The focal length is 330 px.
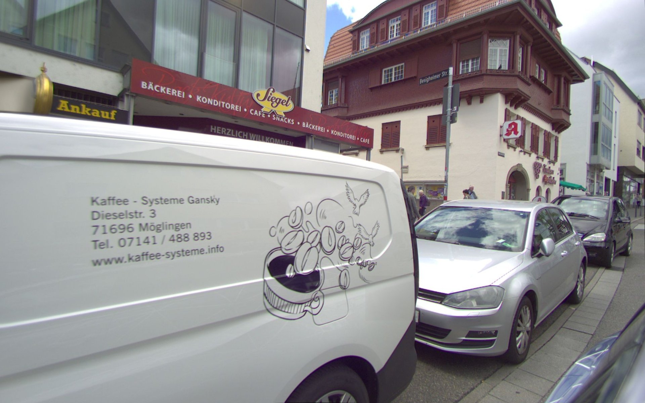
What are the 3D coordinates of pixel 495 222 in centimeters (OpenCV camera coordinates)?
(302, 40, 568)

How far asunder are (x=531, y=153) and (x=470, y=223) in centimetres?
1571

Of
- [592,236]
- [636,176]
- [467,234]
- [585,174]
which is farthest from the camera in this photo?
[636,176]

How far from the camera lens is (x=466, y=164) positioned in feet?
55.3

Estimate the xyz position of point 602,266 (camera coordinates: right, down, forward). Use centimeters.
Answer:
(619, 145, 727)

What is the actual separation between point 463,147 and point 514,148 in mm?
2499

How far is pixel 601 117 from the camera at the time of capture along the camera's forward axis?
83.1ft

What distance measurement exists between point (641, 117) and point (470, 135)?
1249 inches

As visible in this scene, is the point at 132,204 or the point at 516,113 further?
the point at 516,113

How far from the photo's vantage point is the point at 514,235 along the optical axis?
179 inches

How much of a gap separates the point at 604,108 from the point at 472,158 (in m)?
17.5

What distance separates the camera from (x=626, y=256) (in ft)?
28.2

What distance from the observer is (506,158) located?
1571 centimetres

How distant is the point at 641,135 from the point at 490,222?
42.2 meters

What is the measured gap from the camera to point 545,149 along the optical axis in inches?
758

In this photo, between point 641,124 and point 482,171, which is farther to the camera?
point 641,124

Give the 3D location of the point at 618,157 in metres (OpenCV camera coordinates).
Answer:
(28.81, -3.71, 32.02)

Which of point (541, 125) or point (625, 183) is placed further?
point (625, 183)

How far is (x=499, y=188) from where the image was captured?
15.4 metres

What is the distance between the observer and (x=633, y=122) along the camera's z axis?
3435cm

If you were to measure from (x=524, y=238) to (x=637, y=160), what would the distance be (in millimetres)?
42968

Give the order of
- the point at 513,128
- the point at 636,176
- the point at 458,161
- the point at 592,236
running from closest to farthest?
the point at 592,236 → the point at 513,128 → the point at 458,161 → the point at 636,176

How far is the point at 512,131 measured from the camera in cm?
1508
